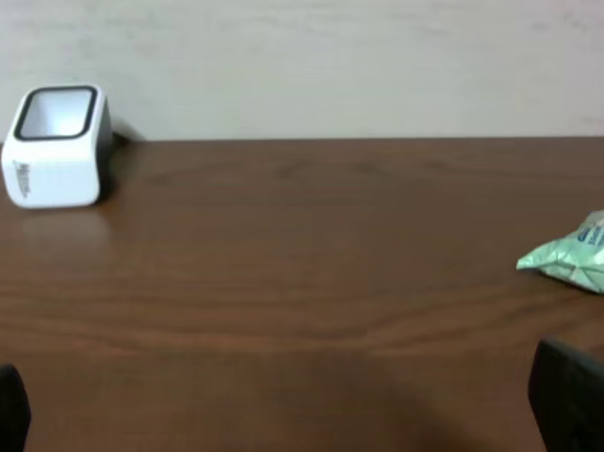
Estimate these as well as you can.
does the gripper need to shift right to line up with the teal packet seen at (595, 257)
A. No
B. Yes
B

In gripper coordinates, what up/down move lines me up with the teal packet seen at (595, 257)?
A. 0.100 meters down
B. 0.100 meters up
A

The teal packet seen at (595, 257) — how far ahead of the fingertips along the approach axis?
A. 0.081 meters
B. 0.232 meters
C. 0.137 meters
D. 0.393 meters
B

